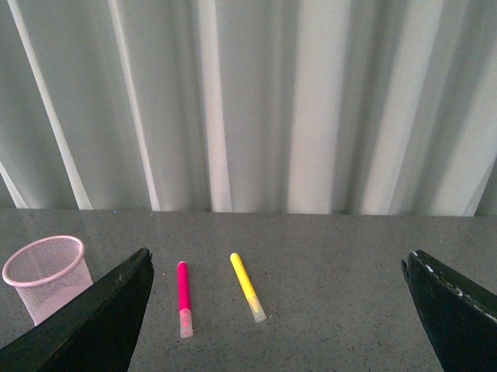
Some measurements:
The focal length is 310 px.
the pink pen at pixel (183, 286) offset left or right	left: 10.6 centimeters
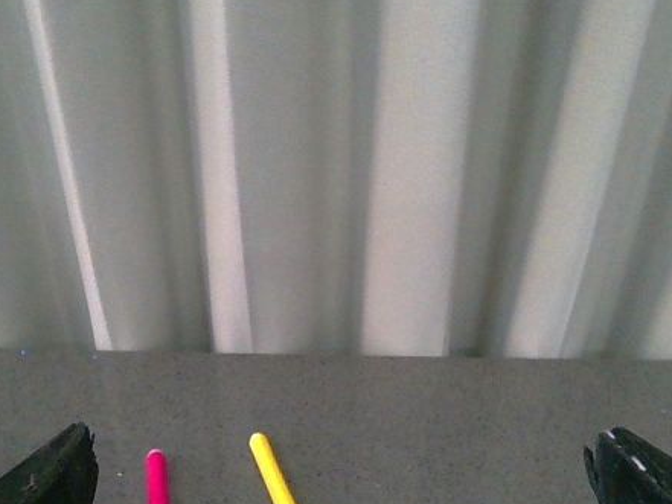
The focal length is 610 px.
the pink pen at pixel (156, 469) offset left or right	left: 11.2 centimeters
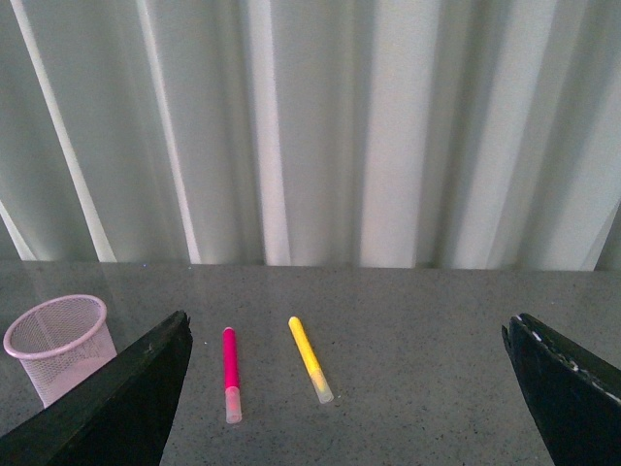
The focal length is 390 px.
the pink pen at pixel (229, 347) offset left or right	left: 11.0 centimeters
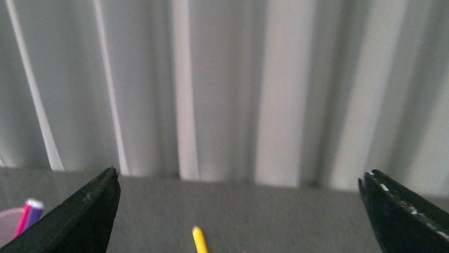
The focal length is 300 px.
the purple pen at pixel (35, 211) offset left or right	left: 23.7 centimeters
